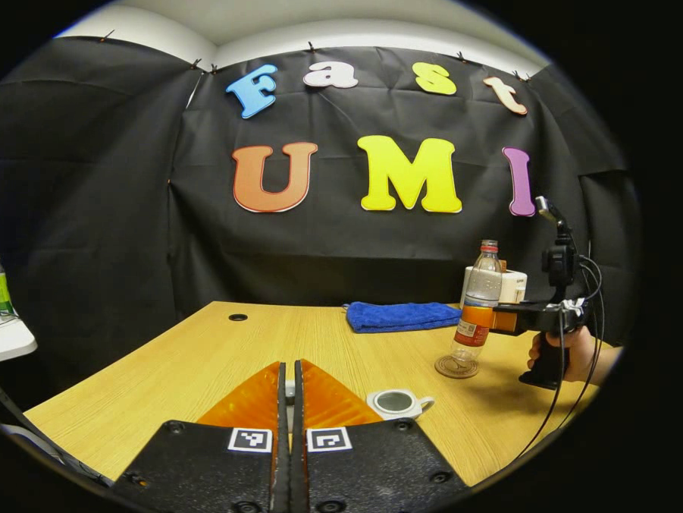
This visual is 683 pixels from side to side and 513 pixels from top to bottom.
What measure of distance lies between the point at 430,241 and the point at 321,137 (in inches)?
21.54

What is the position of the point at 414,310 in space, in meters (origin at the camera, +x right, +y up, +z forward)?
(0.208, -0.165, 0.636)

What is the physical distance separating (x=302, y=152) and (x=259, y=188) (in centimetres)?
21.2

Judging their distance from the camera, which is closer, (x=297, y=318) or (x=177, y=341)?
(x=177, y=341)

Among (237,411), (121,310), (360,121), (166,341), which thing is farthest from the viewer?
(360,121)

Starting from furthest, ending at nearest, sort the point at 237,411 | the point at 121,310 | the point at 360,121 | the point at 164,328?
the point at 360,121, the point at 164,328, the point at 121,310, the point at 237,411

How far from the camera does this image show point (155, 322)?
60.4cm

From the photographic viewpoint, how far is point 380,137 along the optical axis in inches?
28.78

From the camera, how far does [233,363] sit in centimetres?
33.2

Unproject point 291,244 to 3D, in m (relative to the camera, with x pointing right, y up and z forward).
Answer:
(-0.155, 0.042, 0.736)

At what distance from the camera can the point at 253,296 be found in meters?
0.760

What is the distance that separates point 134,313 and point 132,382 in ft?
1.624

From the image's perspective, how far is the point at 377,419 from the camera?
0.082 meters

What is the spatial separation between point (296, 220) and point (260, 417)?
2.316 ft

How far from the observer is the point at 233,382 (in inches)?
10.80

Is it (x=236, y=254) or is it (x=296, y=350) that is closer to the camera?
(x=296, y=350)

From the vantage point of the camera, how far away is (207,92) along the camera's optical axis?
75.5 cm

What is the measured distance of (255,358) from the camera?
0.364 m

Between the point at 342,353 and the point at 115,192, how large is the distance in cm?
81.4

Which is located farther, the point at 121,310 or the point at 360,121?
the point at 360,121

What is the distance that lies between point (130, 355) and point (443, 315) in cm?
71.1

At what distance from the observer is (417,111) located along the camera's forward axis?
2.386 feet

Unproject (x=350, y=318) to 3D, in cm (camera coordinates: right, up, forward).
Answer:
(2.7, -17.4, 58.2)
